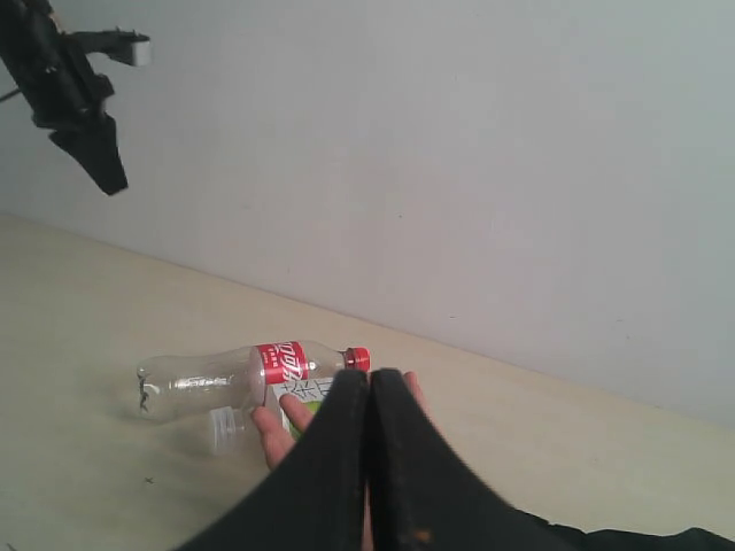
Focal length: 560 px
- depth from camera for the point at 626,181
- The depth is 62.9 centimeters.
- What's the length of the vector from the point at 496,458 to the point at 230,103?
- They're about 54.7 centimeters apart.
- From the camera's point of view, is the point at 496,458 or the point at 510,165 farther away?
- The point at 510,165 is farther.
